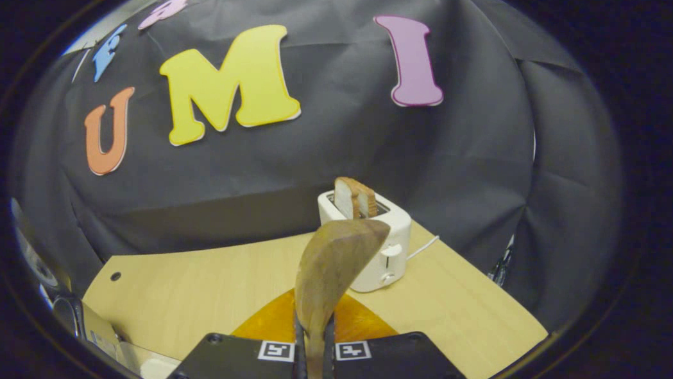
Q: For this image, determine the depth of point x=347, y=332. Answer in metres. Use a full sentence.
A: Point x=347, y=332 has a depth from the camera of 0.077 metres.
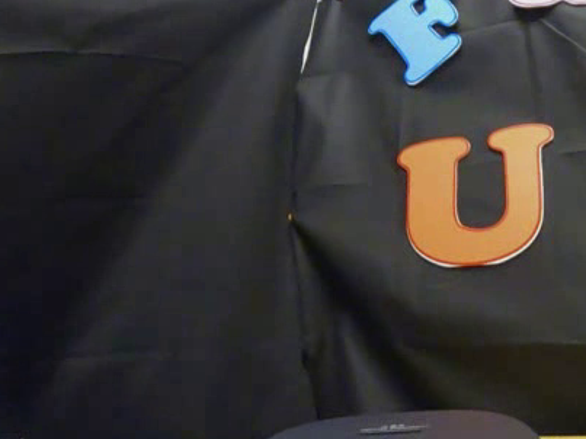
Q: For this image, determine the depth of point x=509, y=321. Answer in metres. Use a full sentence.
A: Point x=509, y=321 has a depth from the camera of 0.671 metres.
